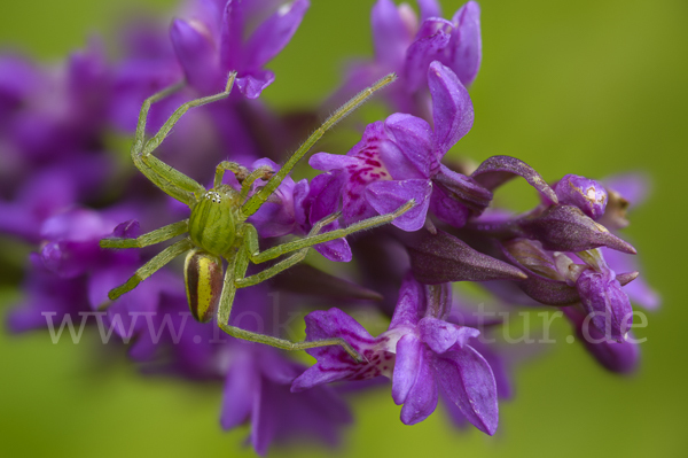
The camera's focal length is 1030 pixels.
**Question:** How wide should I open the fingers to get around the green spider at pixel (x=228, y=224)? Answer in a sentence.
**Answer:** My estimate is 0.025 m.

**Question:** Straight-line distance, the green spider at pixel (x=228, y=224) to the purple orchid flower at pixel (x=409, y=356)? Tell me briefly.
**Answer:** 0.021 m or so.

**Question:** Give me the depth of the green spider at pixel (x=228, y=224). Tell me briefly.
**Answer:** Approximately 0.077 m.

